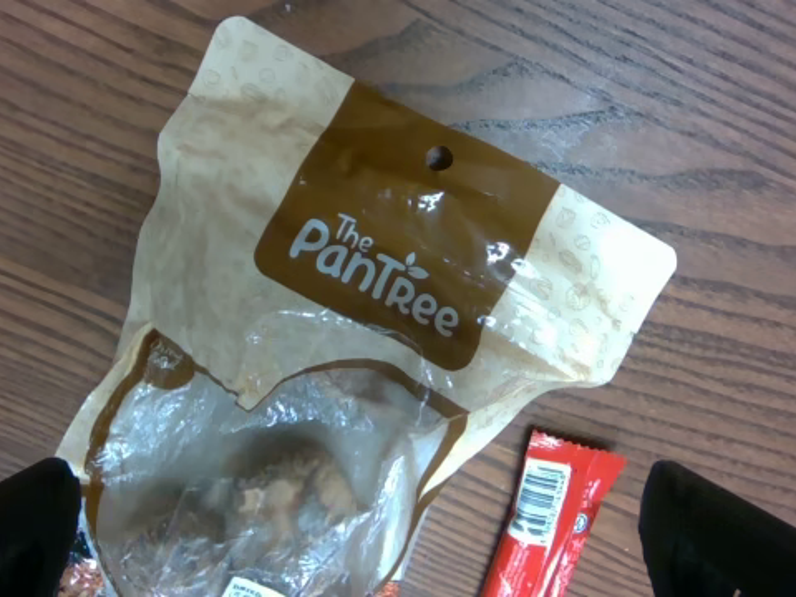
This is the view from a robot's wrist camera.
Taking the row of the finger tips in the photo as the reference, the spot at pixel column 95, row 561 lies below it.
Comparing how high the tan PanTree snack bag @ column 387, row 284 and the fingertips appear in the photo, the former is higher.
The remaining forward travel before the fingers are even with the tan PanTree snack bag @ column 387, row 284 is 7 cm.
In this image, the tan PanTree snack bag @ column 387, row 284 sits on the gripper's right.
